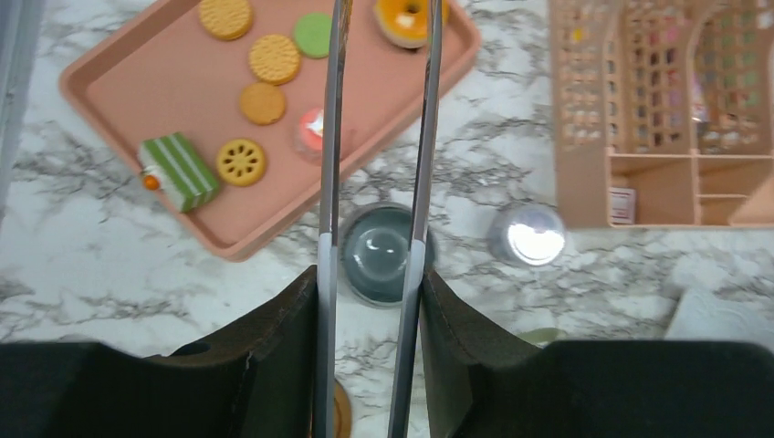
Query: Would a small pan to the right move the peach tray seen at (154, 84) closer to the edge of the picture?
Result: yes
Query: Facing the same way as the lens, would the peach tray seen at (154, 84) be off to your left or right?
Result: left
